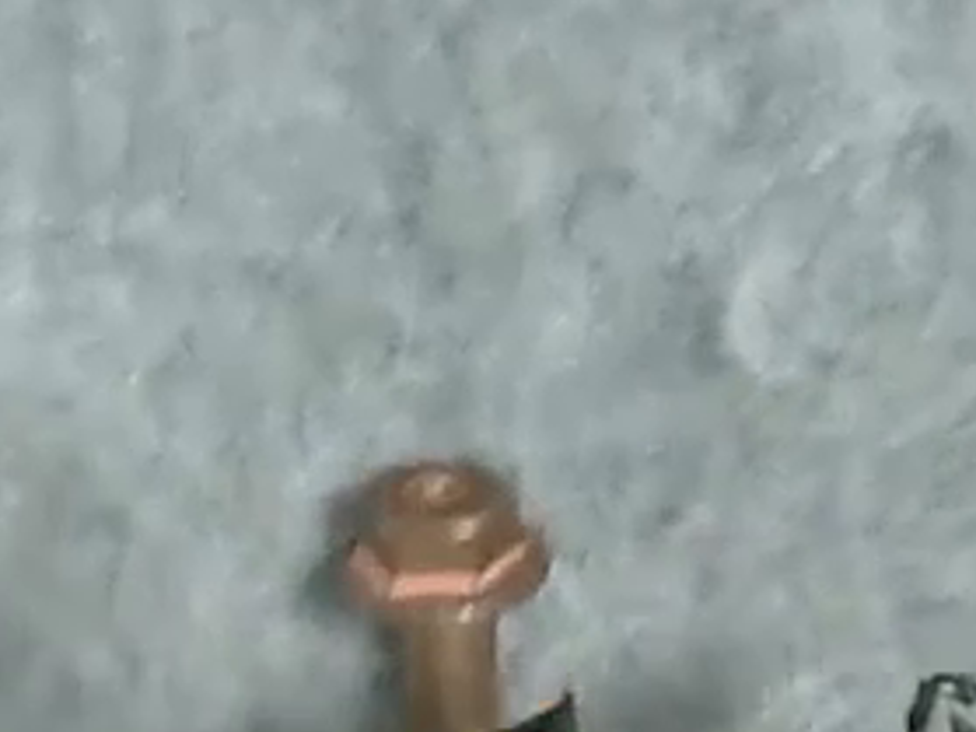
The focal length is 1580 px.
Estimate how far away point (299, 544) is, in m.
0.16
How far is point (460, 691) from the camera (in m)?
0.16
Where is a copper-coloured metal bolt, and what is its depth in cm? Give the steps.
Location: (446, 555)
Endpoints: (390, 625), (547, 564)
Size in pixels = √((547 − 390)² + (625 − 564)²) = 168 px
Real size ≈ 1.6 cm
Distance from the camera = focal length × real size / size in pixels = 1580 × 1.6 / 168 = 15.0 cm
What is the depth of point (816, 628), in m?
0.16
